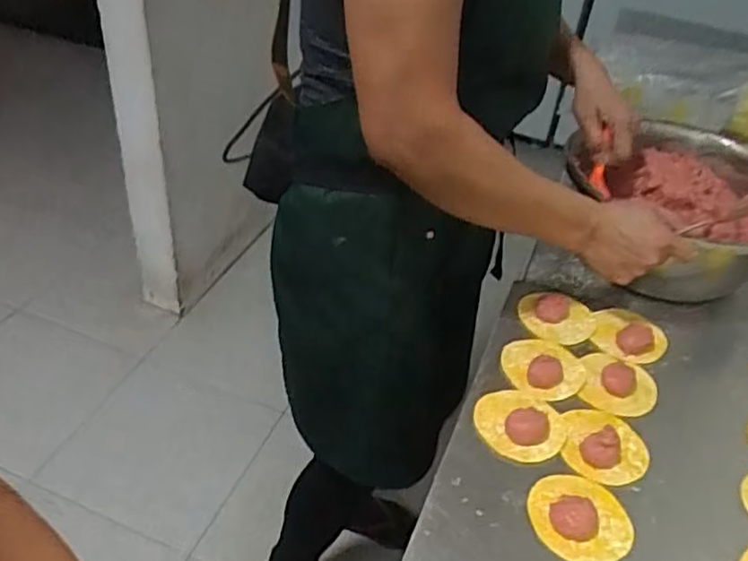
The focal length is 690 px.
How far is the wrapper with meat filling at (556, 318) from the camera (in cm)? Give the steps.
Endpoints: (517, 303), (595, 329)
Physical span ≈ 9.0 cm
Apparent span = √((595 − 517)² + (329 − 303)²) = 82 px
Depth = focal length × physical span ÷ apparent span = 690 × 9.0 ÷ 82 = 75.7 cm
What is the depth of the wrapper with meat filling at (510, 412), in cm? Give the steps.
Endpoints: (473, 425), (565, 425)
Physical span ≈ 8.7 cm
Apparent span = 565 − 473 = 92 px
Depth = focal length × physical span ÷ apparent span = 690 × 8.7 ÷ 92 = 65.2 cm
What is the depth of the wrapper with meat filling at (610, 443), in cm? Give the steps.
Endpoints: (560, 451), (648, 451)
Physical span ≈ 8.1 cm
Apparent span = 648 − 560 = 88 px
Depth = focal length × physical span ÷ apparent span = 690 × 8.1 ÷ 88 = 63.5 cm
